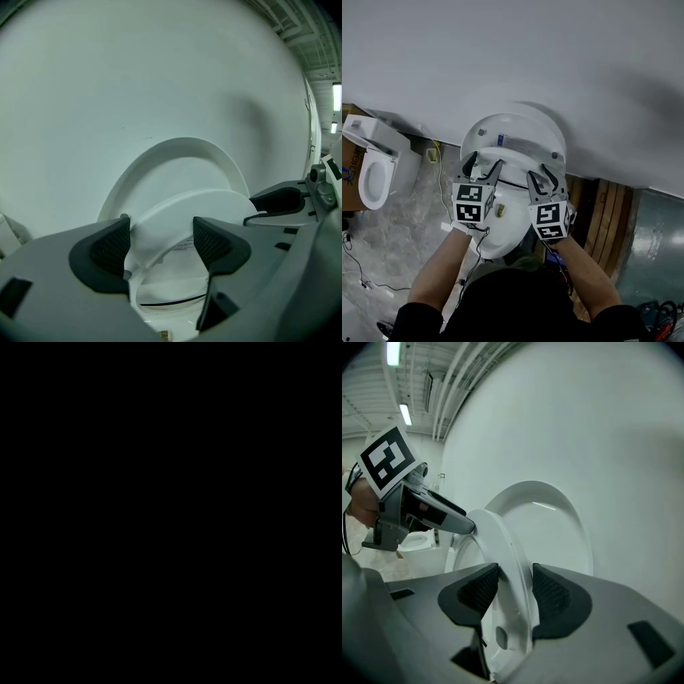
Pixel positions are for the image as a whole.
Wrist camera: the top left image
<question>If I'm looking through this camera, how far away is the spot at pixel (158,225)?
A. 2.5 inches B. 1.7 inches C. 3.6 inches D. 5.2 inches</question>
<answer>C.</answer>
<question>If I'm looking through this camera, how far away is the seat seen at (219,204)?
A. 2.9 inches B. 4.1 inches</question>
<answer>B.</answer>
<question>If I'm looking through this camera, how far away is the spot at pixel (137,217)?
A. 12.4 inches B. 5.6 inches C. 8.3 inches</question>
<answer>C.</answer>
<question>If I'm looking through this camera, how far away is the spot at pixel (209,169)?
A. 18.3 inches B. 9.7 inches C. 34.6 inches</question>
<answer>B.</answer>
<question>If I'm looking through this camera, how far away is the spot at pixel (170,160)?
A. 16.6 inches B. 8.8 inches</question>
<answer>B.</answer>
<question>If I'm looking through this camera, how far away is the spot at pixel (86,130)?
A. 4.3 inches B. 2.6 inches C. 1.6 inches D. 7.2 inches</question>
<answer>D.</answer>
